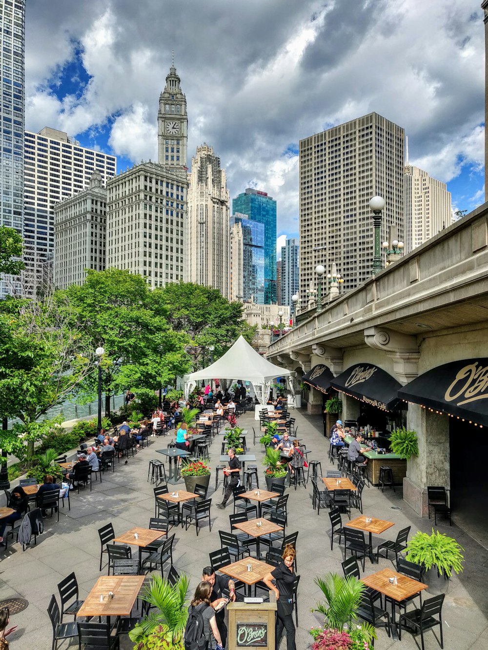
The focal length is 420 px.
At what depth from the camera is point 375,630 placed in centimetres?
658

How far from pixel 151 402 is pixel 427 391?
24.2 meters

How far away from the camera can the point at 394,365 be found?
1202cm

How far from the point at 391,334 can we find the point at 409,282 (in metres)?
2.12

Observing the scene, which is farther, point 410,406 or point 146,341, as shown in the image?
point 146,341

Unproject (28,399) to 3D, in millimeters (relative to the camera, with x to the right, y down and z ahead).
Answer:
(-4414, 1520, 8633)

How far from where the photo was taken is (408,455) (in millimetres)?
11367

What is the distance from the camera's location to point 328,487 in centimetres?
1122

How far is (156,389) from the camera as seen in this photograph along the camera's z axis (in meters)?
29.6

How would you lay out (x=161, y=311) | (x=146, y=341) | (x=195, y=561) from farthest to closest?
(x=161, y=311)
(x=146, y=341)
(x=195, y=561)

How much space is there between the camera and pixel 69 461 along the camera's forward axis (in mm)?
16031

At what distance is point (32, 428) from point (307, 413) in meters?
25.5

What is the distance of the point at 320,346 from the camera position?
21.4 m

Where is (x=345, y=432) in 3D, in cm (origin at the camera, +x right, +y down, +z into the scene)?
(441, 465, 1825)

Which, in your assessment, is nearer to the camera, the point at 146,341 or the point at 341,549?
the point at 341,549

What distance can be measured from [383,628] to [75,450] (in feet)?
50.2

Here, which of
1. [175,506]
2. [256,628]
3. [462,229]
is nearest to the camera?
[256,628]

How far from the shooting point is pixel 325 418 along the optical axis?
24062 millimetres

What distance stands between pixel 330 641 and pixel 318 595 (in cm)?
295

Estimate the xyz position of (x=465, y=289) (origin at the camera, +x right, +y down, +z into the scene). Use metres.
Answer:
(3.42, -0.54, 6.52)

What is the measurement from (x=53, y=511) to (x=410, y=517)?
32.3ft

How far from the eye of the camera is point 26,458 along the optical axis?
53.9 feet

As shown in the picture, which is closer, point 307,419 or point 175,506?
point 175,506
